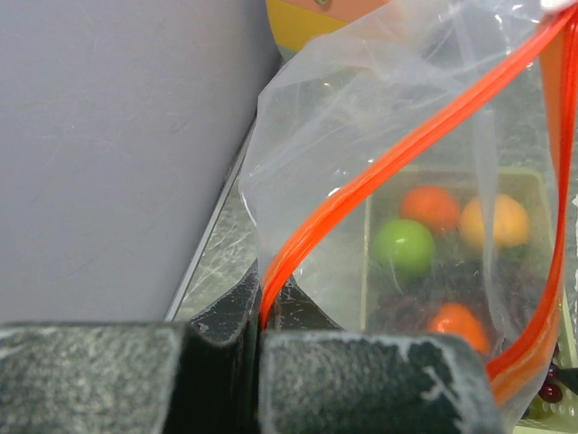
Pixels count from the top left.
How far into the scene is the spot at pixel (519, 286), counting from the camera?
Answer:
Roughly 41.7 cm.
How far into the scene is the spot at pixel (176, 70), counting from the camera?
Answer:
Roughly 45.3 cm.
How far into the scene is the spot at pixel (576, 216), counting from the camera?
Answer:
Roughly 47.3 cm.
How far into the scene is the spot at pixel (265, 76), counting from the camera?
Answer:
Roughly 69.0 cm.
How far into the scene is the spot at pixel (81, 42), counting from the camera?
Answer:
Roughly 32.5 cm.
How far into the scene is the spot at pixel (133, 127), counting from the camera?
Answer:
Roughly 40.9 cm.
